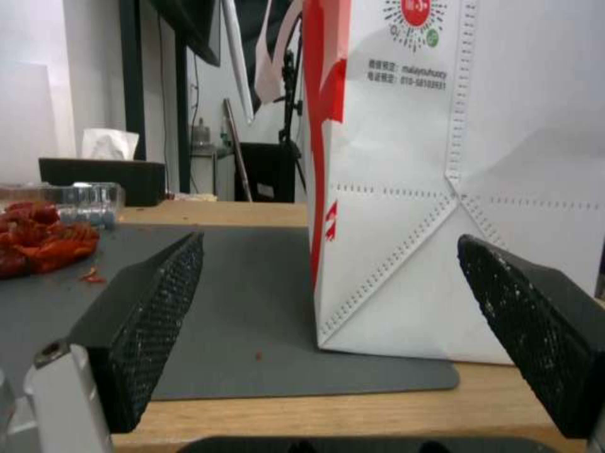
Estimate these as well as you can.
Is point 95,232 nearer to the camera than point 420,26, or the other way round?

point 420,26

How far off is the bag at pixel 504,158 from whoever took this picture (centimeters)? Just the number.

22

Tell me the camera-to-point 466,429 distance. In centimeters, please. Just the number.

18

